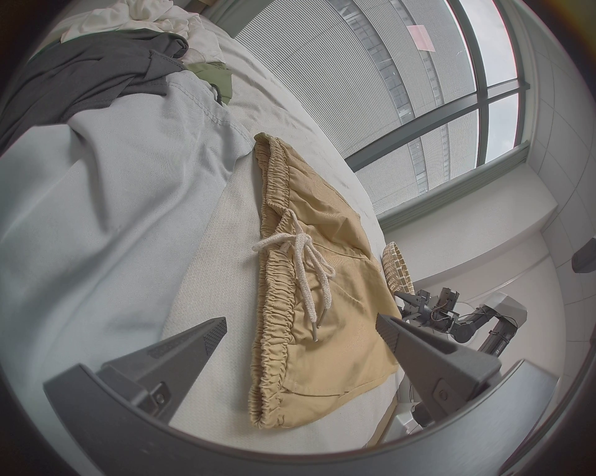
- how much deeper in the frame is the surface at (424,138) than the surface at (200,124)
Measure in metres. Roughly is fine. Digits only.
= 0.93
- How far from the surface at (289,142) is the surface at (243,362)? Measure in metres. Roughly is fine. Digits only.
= 0.39
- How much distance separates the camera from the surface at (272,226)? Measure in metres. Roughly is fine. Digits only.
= 0.17
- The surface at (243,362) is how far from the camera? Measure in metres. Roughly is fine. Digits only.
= 0.09
